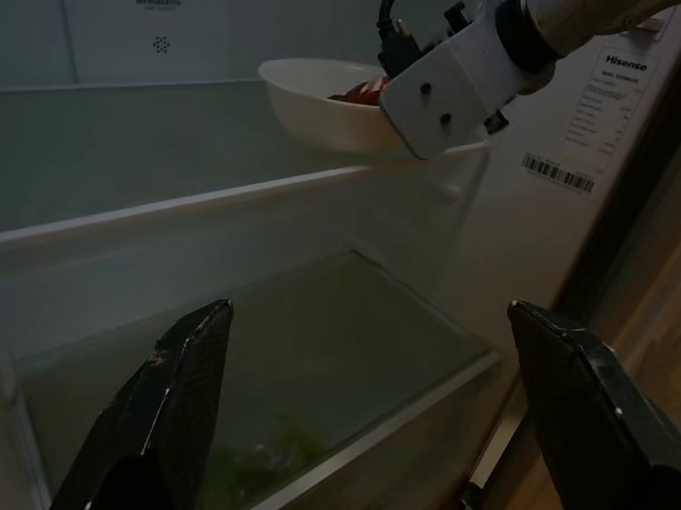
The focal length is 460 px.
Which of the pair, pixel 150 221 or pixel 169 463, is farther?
pixel 150 221

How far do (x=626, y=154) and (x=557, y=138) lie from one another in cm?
5.8

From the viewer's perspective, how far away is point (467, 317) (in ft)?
1.800

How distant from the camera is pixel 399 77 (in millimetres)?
249

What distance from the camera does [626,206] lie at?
40.3cm

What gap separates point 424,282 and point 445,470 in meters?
0.257

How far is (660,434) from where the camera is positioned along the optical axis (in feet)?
0.220

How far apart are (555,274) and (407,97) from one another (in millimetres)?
293

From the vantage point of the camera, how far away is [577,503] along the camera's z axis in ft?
0.253

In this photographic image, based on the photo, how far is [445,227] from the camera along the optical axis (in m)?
0.534

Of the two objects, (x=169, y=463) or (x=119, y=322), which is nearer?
(x=169, y=463)

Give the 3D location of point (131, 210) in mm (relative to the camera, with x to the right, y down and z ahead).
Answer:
(-115, -25, 253)

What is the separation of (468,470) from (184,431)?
0.664 meters

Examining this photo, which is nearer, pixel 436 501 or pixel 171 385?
pixel 171 385

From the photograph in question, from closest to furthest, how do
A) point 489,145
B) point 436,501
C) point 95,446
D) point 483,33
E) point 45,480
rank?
point 95,446 → point 483,33 → point 45,480 → point 489,145 → point 436,501

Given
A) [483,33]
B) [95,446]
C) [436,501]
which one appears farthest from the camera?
[436,501]

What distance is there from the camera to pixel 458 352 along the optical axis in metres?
0.540

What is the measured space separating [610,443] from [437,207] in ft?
1.562

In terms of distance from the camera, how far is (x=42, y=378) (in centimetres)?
41.4

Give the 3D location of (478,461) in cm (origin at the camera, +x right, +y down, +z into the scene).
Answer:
(19.1, 28.5, 63.1)

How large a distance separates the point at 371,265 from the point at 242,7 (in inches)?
13.91

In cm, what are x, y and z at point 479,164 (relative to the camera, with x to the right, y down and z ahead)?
(14.4, -9.4, 47.9)

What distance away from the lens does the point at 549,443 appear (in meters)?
0.088
